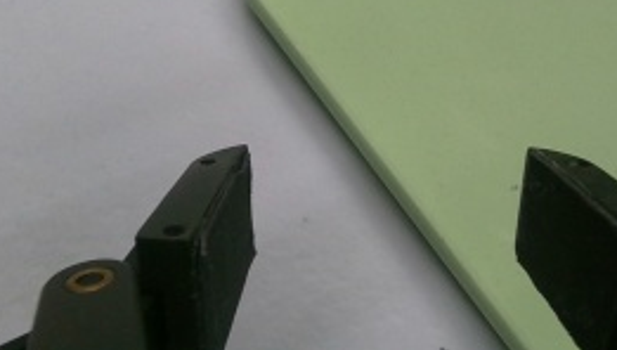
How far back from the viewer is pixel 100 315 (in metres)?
0.06

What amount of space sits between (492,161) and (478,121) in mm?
18

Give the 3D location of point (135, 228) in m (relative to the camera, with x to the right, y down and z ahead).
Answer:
(-0.051, 0.016, 0.155)

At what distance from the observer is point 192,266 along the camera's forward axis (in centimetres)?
7.2

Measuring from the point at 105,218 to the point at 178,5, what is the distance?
0.09 meters

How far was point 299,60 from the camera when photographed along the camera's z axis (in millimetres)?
187

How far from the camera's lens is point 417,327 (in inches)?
6.11

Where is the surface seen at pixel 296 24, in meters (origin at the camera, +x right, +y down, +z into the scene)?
(-0.004, -0.058, 0.199)

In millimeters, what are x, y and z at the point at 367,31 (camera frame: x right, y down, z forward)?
(24, -57, 205)

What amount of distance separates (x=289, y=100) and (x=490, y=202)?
80mm

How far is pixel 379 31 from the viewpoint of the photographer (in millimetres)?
206

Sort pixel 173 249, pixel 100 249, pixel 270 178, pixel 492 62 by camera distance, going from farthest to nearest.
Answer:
pixel 492 62, pixel 270 178, pixel 100 249, pixel 173 249

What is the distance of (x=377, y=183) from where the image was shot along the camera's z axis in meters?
0.18

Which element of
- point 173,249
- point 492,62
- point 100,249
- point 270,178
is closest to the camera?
point 173,249

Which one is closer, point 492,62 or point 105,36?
point 105,36

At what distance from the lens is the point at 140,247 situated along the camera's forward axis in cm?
7.3

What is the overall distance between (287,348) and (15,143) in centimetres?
10.5

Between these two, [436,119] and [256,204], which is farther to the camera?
[436,119]

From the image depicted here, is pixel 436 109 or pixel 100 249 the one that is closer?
pixel 100 249

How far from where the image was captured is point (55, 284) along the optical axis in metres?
0.07

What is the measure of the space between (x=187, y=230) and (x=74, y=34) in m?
0.14

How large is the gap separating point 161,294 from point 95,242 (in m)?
0.09

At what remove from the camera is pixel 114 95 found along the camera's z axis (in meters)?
0.18
